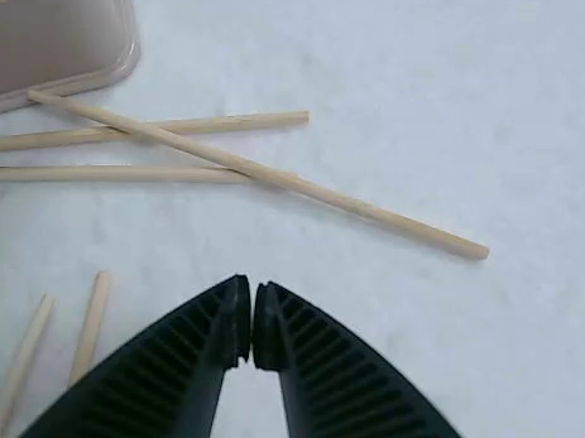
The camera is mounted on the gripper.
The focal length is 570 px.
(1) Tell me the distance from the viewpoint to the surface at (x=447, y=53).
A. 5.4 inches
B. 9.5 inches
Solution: B.
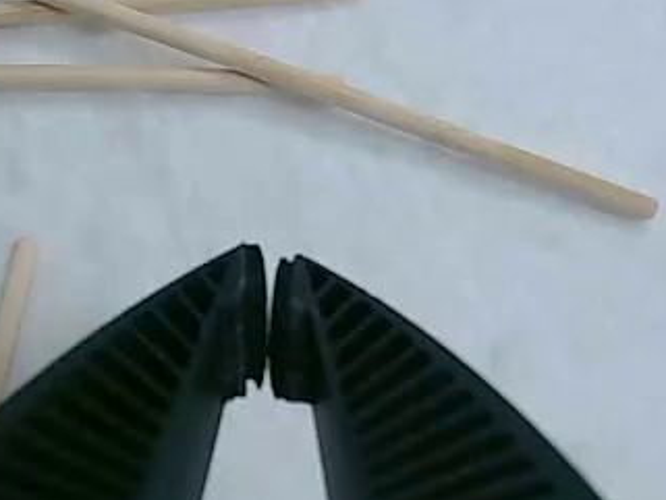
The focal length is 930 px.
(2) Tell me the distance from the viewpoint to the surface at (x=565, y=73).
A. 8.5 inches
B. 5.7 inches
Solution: A.
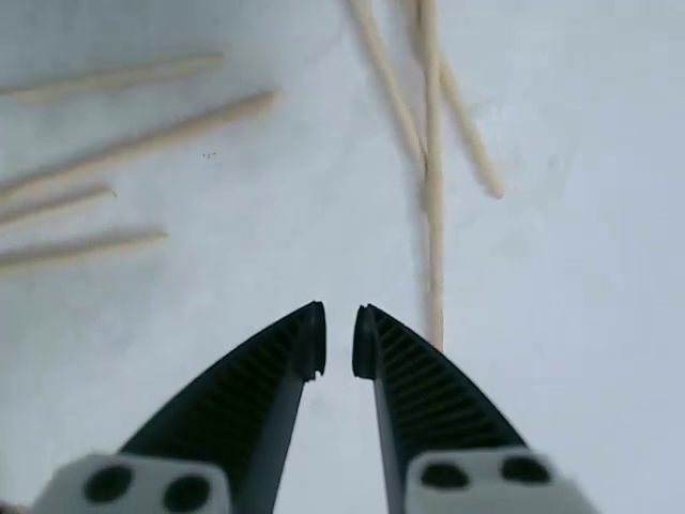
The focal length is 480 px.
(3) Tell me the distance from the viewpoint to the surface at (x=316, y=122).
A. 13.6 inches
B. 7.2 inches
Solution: B.
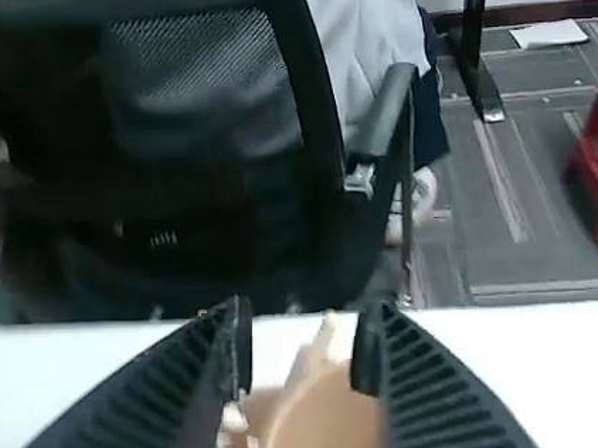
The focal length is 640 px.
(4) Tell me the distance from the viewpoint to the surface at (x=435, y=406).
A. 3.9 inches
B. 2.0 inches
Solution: A.
